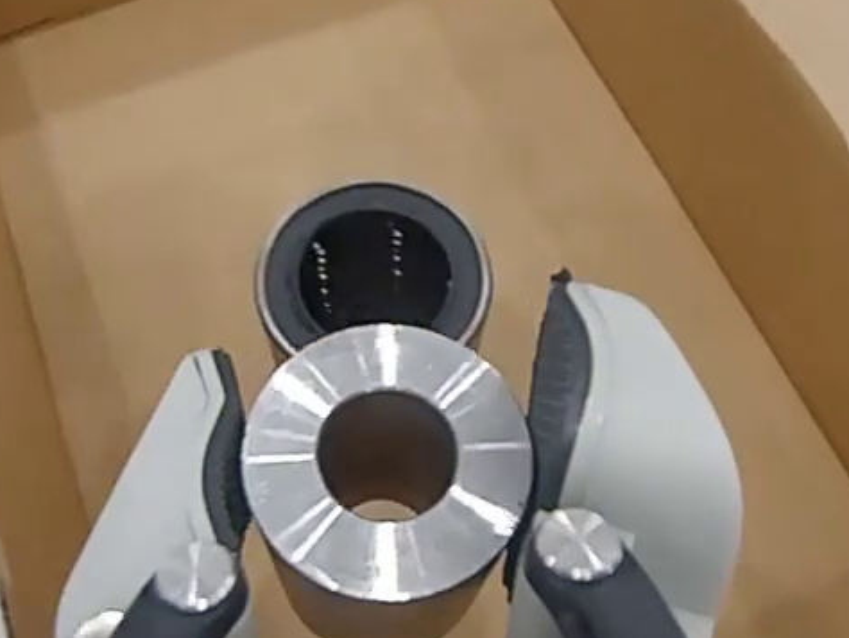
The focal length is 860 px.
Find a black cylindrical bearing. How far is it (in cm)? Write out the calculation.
Location: (280, 273)
Opposite edges: (257, 274), (483, 258)
Apparent span = √((483 - 257)² + (274 - 258)²) = 227 px
True span ≈ 4.9 cm
Depth = focal length · true span / apparent span = 860 · 4.9 / 227 = 18.6 cm
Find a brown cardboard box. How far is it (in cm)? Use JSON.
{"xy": [128, 140], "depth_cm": 27.9}
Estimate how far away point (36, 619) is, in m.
0.17
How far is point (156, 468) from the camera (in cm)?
10.5
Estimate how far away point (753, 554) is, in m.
0.23
